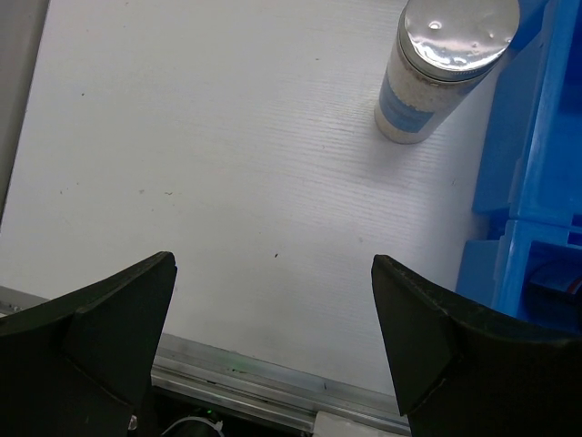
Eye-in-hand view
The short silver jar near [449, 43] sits 14.5 cm from the gripper's fingertips.
